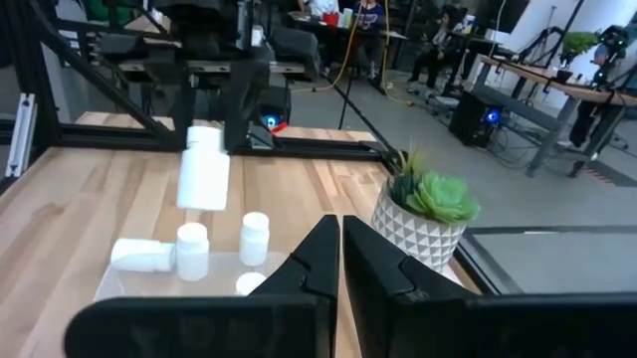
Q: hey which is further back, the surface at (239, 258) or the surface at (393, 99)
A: the surface at (393, 99)
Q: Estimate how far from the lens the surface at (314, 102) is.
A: 380 cm
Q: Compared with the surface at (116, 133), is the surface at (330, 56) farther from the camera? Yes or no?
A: yes
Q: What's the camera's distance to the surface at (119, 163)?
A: 63 cm
